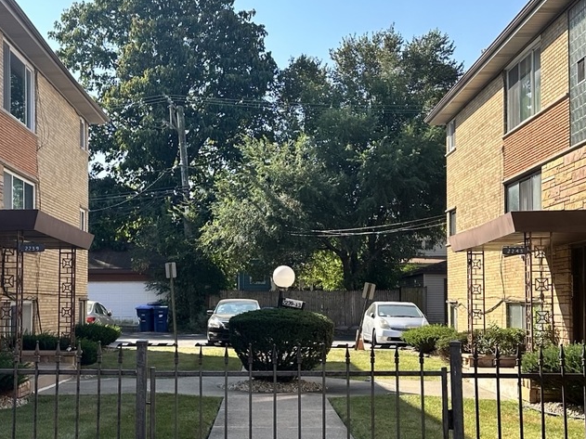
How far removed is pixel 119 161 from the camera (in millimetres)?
44132

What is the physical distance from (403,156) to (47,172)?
736 inches

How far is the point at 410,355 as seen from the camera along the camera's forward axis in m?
20.5

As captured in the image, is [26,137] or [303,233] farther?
[303,233]

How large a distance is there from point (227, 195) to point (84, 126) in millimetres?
13189

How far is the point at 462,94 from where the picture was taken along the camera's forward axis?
72.9 feet

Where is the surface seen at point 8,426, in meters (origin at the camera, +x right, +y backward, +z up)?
(-3.34, -9.21, -2.44)

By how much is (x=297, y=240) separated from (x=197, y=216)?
799 cm

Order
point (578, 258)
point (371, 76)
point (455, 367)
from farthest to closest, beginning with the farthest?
point (371, 76)
point (578, 258)
point (455, 367)

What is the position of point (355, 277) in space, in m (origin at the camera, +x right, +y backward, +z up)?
(2.68, -35.88, -2.60)

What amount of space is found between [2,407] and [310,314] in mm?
5170

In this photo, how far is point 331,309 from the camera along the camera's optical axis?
3430 centimetres

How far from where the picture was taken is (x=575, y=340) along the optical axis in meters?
15.6

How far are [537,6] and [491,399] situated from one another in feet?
24.9

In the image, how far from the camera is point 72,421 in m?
10.0

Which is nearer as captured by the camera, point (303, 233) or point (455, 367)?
point (455, 367)

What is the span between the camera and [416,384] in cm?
1402

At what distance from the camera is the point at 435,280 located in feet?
113

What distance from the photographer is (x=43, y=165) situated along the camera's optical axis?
63.0 ft

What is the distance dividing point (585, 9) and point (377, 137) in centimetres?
2221

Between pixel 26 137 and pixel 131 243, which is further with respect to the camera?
pixel 131 243

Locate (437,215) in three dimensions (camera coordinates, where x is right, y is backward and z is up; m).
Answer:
(6.22, -35.84, 0.13)

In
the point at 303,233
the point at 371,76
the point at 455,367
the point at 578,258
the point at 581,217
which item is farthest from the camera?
the point at 371,76
